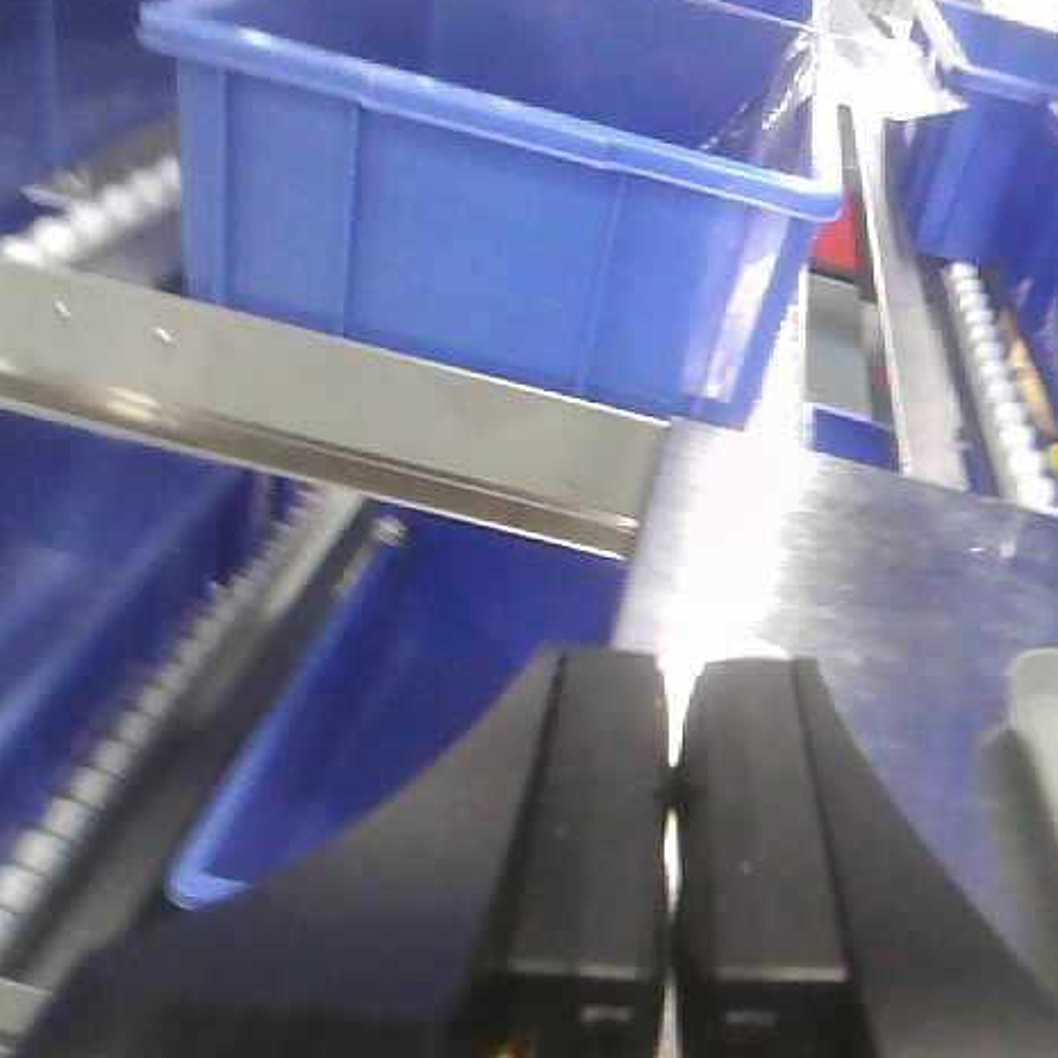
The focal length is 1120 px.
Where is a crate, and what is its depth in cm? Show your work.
Position in the image: (453, 169)
Opposite edges: (181, 80), (810, 239)
Apparent span = √((810 - 181)² + (239 - 80)²) = 649 px
Actual span ≈ 31.2 cm
Depth = focal length · actual span / apparent span = 1120 · 31.2 / 649 = 53.8 cm
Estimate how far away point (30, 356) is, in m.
0.635
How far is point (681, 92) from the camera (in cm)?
88.0
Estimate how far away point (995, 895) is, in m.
0.324
